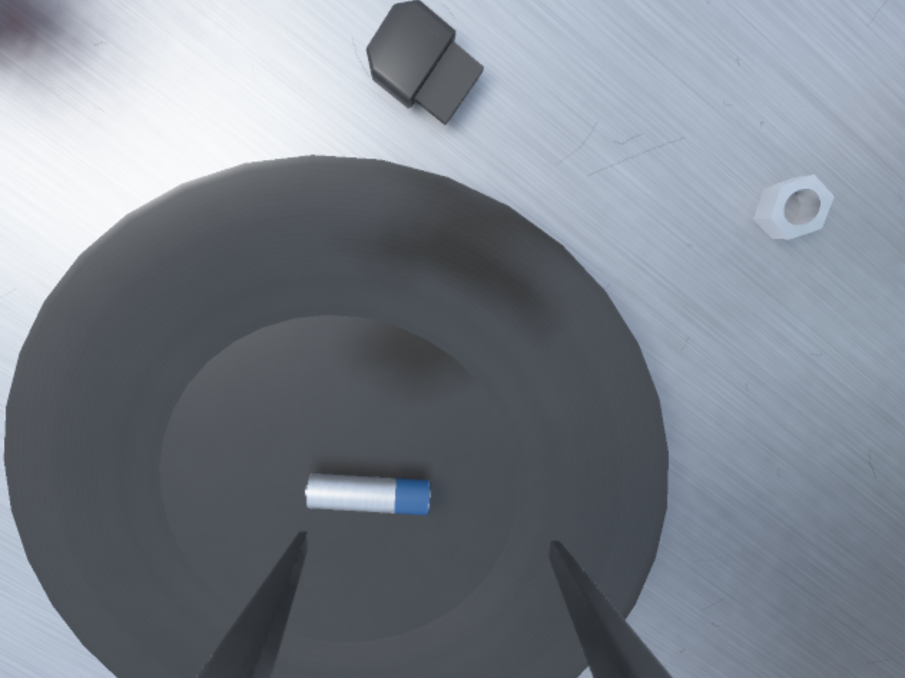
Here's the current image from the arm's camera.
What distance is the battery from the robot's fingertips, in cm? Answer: about 8.2 cm
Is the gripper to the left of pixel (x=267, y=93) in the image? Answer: no
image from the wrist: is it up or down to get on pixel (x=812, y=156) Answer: up
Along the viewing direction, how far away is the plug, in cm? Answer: about 17.7 cm
